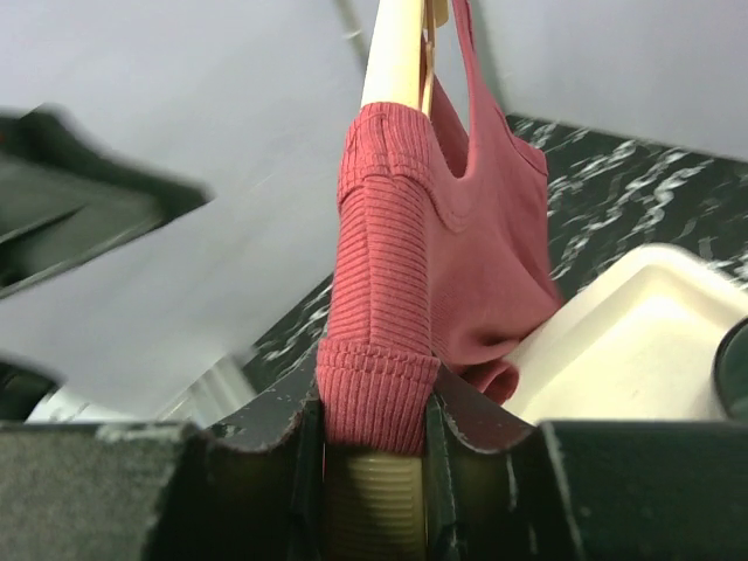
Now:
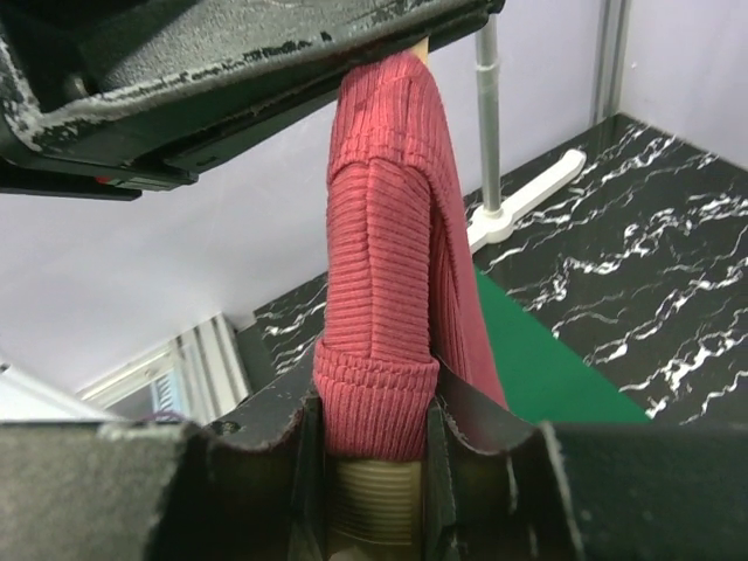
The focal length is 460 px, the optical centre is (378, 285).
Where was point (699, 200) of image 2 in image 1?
[580, 165]
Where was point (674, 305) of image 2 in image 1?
[575, 247]
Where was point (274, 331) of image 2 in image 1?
[271, 356]
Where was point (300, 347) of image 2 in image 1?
[298, 361]
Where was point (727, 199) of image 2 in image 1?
[599, 159]
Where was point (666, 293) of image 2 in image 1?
[568, 241]
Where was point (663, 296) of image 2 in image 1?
[565, 243]
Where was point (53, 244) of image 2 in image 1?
[80, 324]
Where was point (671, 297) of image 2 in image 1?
[571, 242]
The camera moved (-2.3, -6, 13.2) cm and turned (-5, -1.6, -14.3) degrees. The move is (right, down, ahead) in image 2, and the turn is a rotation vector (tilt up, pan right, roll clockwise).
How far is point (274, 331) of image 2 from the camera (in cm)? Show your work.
In image 1: (271, 356)
Lens distortion: small
With the camera's turn undone = (271, 356) rotated by (5, 1.6, 14.3) degrees = (276, 289)
Shift in y = 289 − 331 = -42 px
Pixels from centre = 289 − 285 = 4 px
Depth = (focal length × move down − pixels from centre × move ahead) ÷ shift = (460 × (-6) − 4 × 13.2) ÷ (-42) = (-2760 − 52.8) ÷ (-42) = -2812.8 ÷ (-42) = 67.0 cm
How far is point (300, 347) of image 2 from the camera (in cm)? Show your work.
In image 1: (298, 361)
Lens distortion: small
With the camera's turn undone = (298, 361) rotated by (5, 1.6, 14.3) degrees = (301, 300)
Shift in y = 300 − 347 = -47 px
Pixels from centre = 300 − 285 = 15 px
Depth = (focal length × move down − pixels from centre × move ahead) ÷ shift = (460 × (-6) − 15 × 13.2) ÷ (-47) = (-2760 − 198) ÷ (-47) = -2958 ÷ (-47) = 62.9 cm
